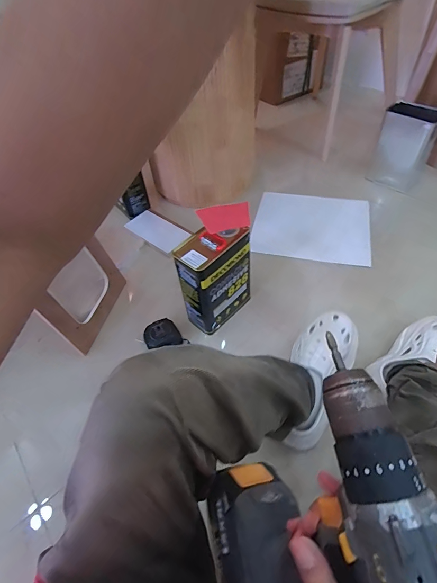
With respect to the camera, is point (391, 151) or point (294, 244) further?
point (391, 151)

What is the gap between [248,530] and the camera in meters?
0.305

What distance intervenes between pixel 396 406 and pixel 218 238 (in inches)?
17.43

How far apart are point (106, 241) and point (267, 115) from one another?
89.4 centimetres

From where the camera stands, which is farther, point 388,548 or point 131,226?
point 131,226

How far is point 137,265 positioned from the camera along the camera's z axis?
101.4 cm

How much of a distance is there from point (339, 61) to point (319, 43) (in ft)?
1.822

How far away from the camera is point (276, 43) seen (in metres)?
1.351

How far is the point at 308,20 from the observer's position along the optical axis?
1.039 metres

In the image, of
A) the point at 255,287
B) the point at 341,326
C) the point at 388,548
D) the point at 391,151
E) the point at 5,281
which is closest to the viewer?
the point at 5,281

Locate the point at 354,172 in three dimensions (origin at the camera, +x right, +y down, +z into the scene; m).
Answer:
(0.651, -0.572, 1.567)

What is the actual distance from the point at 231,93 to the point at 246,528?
3.175 ft

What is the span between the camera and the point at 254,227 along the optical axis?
3.483 feet

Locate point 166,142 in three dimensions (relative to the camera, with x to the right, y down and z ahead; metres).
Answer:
(-0.155, -0.443, 0.962)

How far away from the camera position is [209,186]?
1079mm

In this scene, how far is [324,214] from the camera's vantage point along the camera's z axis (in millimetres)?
1070

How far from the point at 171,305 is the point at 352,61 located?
1.244 m

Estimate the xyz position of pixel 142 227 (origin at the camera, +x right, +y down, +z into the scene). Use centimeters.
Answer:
(-26.0, -21.9, 112.2)

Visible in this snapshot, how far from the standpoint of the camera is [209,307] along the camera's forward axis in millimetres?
749

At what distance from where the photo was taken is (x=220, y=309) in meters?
0.785

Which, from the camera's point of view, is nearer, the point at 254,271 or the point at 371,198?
the point at 254,271

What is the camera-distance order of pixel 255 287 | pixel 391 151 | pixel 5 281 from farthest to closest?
1. pixel 391 151
2. pixel 255 287
3. pixel 5 281

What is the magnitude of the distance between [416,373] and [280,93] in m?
1.492
